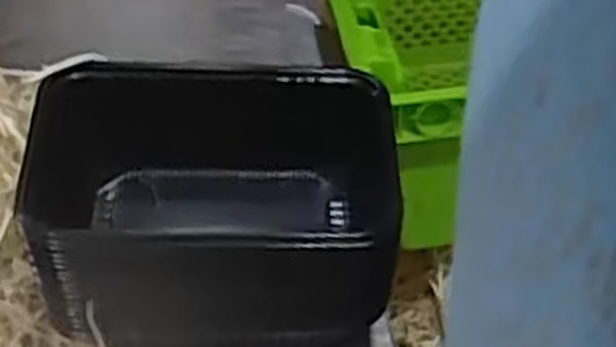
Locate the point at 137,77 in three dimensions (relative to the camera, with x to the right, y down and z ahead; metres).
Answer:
(-0.091, -0.051, 0.544)

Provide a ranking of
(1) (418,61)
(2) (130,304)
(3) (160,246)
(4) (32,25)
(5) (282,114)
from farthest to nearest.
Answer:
(1) (418,61) → (4) (32,25) → (5) (282,114) → (2) (130,304) → (3) (160,246)

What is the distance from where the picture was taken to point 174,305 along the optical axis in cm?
50.5

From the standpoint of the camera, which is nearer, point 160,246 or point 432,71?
point 160,246

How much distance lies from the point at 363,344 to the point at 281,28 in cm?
33.5

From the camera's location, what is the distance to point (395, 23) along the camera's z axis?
119.0cm

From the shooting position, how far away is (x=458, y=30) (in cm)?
119.6

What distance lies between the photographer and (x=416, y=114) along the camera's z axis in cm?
80.3

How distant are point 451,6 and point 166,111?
694mm

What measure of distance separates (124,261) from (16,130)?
202mm

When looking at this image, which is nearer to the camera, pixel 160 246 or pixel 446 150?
pixel 160 246

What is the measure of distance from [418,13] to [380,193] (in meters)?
0.658

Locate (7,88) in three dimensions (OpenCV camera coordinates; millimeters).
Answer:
(-182, -51, 626)

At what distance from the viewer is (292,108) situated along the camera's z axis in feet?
1.813

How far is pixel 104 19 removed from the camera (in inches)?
31.85

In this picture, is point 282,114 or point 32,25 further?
point 32,25

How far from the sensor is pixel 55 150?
1.845ft

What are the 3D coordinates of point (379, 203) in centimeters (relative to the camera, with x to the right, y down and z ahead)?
(4.1, 1.7, 56.5)

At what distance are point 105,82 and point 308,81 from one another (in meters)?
0.108

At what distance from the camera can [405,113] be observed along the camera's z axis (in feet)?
2.620

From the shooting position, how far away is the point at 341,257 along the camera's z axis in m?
0.477

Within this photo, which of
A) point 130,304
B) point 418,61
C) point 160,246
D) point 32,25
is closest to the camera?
point 160,246

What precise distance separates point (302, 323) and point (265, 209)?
0.076 m
